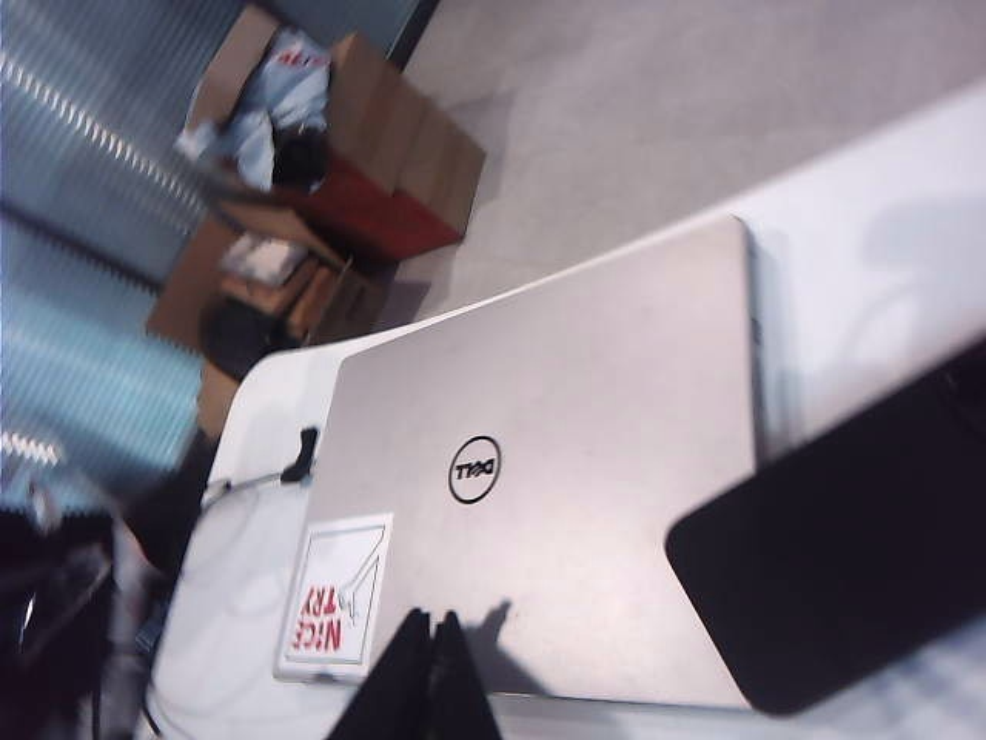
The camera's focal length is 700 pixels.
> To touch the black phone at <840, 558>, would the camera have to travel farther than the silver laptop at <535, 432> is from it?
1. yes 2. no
2
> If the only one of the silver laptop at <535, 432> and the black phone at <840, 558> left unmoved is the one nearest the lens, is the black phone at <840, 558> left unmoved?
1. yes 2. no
1
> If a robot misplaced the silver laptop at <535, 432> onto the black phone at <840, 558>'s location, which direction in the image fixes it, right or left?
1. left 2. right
1
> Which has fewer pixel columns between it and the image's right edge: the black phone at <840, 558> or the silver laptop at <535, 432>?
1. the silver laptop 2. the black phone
2
